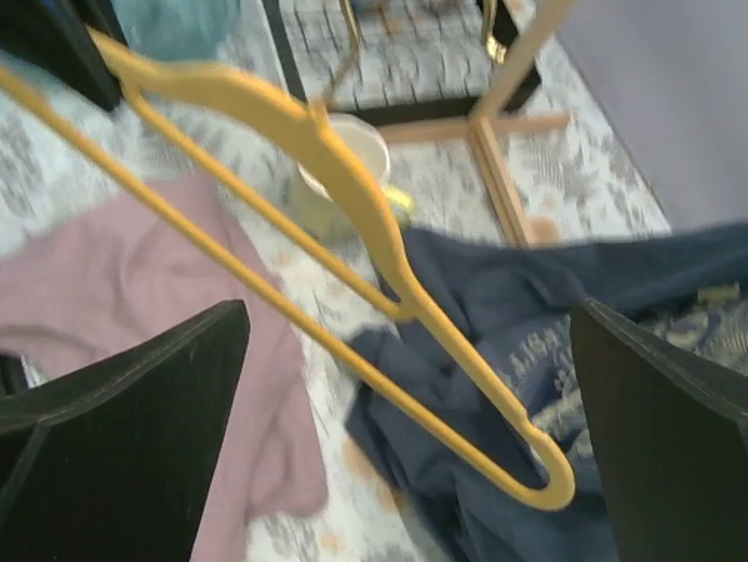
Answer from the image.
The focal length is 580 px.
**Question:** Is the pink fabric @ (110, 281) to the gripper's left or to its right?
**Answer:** left

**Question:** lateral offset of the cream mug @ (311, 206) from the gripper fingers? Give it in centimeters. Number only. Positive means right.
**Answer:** -8.9

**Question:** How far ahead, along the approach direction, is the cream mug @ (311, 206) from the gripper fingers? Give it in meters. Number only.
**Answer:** 0.273

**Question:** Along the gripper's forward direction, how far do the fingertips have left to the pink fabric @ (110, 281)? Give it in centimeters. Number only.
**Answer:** 19.0

